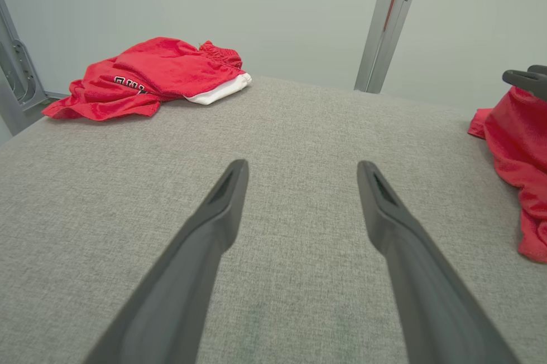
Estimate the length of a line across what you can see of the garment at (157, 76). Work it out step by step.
Actual size ≈ 23.4 cm
Opposite edges: (71, 94), (240, 59)
Apparent size = √((240 − 71)² + (94 − 59)²) = 173 px
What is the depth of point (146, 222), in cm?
18.9
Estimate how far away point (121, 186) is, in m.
0.212
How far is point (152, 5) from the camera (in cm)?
66.4
